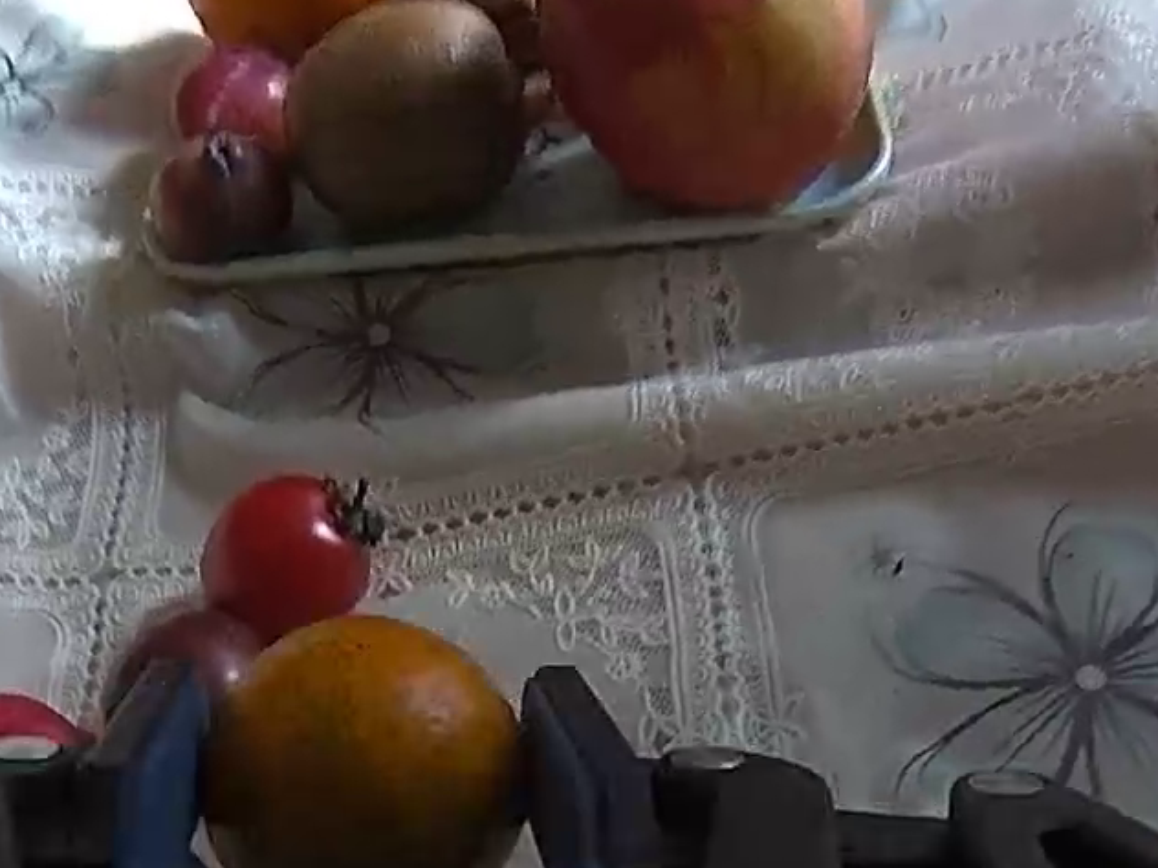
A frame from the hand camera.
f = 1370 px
[request] Suppose a fan blew on the red fruit located at (284, 553) from the side that faces away from the centre of the picture. Which way would it get pushed, left or right?
[reply] Right.
[request] Should a person facing the camera turn left to look at the red fruit located at (284, 553)?
[reply] No.
[request] If pixels are streamed from the bottom row upward, does the dark purple fruit located at (224, 198) arrive after the small orange located at (365, 768)?
[reply] Yes.
[request] To focus on the red fruit located at (284, 553) instead of the small orange located at (365, 768), should a photographer set the lens farther or nearer?
[reply] Farther.
